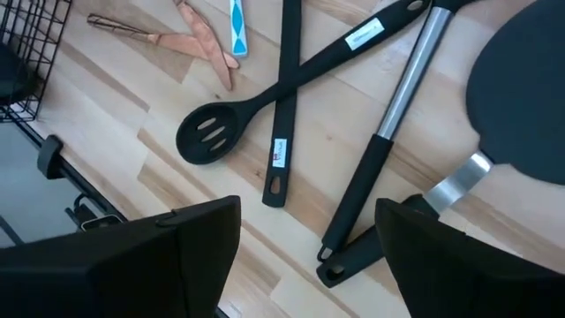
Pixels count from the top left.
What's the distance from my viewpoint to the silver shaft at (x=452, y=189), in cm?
21.8 centimetres.

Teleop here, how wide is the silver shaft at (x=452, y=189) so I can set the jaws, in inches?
0.7 inches.

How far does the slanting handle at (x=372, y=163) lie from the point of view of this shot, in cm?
24.3 centimetres.

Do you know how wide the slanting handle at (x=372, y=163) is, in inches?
0.7 inches.

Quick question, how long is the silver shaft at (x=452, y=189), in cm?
5.9 centimetres.

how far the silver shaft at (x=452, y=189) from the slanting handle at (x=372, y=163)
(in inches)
2.5 inches.

